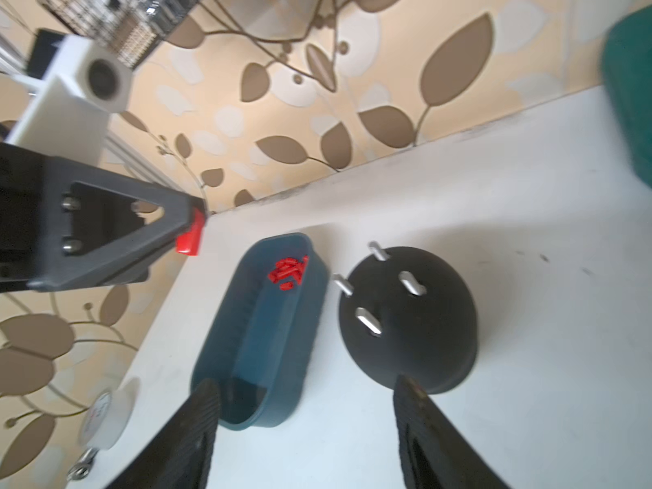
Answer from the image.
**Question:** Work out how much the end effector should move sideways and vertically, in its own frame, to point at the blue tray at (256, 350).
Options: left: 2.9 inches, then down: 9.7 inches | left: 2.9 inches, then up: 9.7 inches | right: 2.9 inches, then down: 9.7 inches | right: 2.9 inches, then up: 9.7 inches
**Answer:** left: 2.9 inches, then down: 9.7 inches

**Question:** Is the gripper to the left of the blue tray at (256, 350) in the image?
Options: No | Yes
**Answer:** No

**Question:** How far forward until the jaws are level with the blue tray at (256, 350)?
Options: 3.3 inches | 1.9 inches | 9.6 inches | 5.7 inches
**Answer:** 9.6 inches

